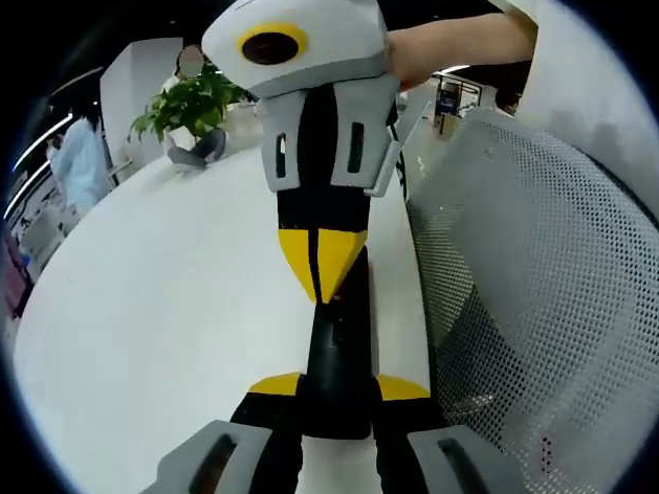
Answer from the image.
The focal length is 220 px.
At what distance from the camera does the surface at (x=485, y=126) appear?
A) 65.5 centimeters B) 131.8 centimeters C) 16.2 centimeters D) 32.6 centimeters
C
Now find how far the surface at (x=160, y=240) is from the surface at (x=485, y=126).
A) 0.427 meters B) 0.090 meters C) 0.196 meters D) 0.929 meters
A
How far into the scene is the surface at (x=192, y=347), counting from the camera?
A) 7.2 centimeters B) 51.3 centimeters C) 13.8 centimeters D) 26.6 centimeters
C
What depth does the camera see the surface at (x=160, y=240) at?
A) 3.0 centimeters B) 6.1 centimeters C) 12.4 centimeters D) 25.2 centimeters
D
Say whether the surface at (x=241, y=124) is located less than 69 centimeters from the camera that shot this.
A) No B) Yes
B
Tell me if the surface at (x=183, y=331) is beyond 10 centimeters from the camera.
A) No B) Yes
B
